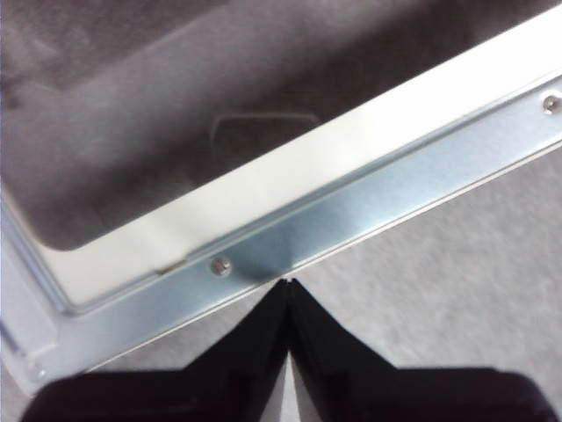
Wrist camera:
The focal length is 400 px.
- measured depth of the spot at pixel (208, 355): 8.4 cm.
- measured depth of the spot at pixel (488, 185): 19.2 cm.
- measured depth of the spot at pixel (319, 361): 8.1 cm.
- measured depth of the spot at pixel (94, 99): 17.4 cm.
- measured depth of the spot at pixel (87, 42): 16.8 cm.
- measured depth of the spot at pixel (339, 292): 20.4 cm.
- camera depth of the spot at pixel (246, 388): 6.8 cm.
